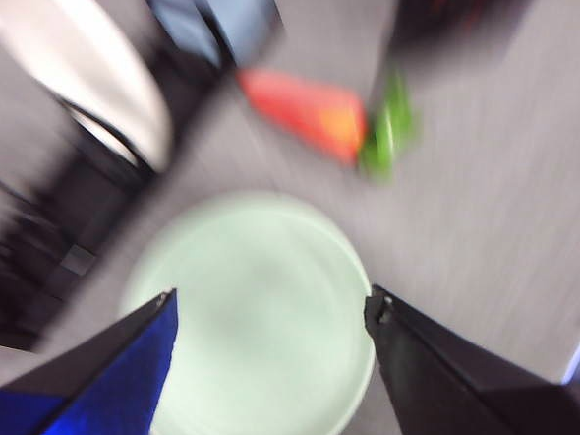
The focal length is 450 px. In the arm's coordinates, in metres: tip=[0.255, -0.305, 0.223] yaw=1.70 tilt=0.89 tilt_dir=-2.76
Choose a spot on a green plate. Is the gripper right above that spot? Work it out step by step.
Green plate: pixel (271, 367)
Spot straight below the gripper: (364, 387)
Error right in the picture ≈ -0.068 m
Error up in the picture ≈ 0.017 m
Picture right, in the arm's axes = (cos(yaw), sin(yaw)) = (cos(1.70), sin(1.70)) = (-0.129, 0.992)
Picture up, in the arm's axes = (-sin(yaw), cos(yaw)) = (-0.992, -0.129)
Move = error right × picture right + error up × picture up = -0.068 × (-0.129, 0.992) + 0.017 × (-0.992, -0.129) = (-0.008, -0.070) m
Goal = tip + move = (0.255, -0.305) + (-0.008, -0.070) = (0.247, -0.375) m
Length of the move = √((-0.008)² + (-0.070)²) = 0.070 m
Lined up (within 0.02 m)? 0.070 ≥ 0.02, so no
